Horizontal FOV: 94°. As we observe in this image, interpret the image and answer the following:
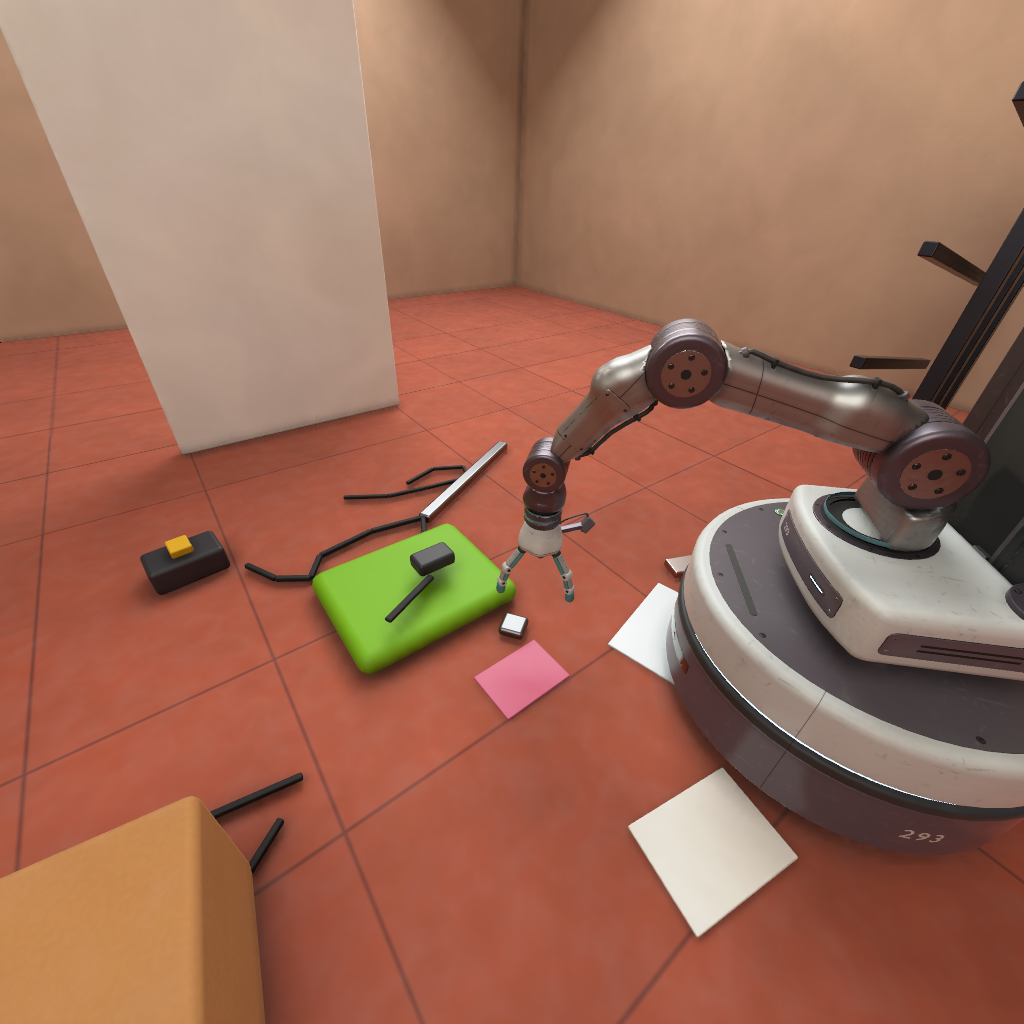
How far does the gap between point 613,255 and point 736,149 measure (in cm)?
86.3

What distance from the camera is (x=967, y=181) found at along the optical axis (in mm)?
1696

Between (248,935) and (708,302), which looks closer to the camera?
(248,935)

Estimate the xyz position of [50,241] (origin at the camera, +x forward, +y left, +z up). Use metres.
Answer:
(2.203, 2.159, 1.265)

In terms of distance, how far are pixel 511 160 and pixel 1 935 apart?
4.09 m

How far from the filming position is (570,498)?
1303 mm

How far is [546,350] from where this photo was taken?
2.42 metres

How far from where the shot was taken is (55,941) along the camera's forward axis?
385 mm

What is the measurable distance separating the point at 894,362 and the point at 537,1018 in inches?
75.87

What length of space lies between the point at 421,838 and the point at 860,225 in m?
2.64

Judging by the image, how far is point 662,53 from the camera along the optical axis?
7.771 ft

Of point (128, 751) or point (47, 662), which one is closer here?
point (128, 751)

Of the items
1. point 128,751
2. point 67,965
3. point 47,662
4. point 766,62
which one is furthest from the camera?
point 766,62

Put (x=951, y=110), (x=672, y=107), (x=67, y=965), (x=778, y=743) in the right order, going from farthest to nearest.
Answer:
(x=672, y=107)
(x=951, y=110)
(x=778, y=743)
(x=67, y=965)

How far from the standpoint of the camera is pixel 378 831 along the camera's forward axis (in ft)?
2.07

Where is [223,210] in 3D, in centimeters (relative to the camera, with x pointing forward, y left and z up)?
(121.5, 74.4, 77.8)

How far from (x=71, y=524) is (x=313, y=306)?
2.829 ft

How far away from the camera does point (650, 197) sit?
266.8 cm

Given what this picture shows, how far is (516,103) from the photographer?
3155mm

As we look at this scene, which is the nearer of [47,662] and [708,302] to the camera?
[47,662]

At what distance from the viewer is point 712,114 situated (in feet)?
7.48

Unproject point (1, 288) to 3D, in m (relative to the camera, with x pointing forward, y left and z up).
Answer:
(2.181, 2.365, 1.035)

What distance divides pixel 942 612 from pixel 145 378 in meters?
2.52
